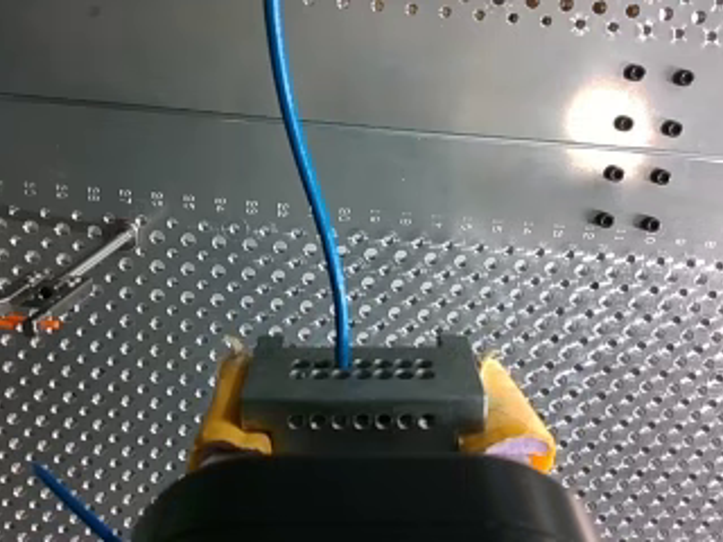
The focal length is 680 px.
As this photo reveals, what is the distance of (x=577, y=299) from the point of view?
18.25 inches

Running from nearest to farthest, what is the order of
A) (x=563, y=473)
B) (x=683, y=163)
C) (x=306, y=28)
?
(x=306, y=28), (x=683, y=163), (x=563, y=473)

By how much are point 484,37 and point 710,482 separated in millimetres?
360

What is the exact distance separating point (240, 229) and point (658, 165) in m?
0.269

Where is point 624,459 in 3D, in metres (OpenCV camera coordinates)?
(0.192, 0.138, 0.498)

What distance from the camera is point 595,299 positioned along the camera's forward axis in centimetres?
46.1

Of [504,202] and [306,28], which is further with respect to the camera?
[504,202]

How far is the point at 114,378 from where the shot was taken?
1.540ft

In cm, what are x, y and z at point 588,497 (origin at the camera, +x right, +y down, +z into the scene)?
(16.8, 16.9, 50.5)

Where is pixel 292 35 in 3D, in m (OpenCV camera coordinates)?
(-0.041, -0.140, 0.409)

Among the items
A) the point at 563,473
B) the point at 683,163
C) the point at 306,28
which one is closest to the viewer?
the point at 306,28

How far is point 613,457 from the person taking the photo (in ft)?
1.629

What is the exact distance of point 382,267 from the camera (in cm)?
45.3

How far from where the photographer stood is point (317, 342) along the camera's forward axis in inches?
18.33

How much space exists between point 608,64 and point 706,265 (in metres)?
0.149

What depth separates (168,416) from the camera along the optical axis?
0.481 m

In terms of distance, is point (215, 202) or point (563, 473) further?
point (563, 473)

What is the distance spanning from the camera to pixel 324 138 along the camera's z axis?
426 mm

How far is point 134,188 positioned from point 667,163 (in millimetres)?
338

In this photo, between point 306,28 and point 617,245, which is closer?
point 306,28

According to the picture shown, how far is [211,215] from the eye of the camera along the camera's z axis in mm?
439

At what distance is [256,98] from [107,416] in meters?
0.246
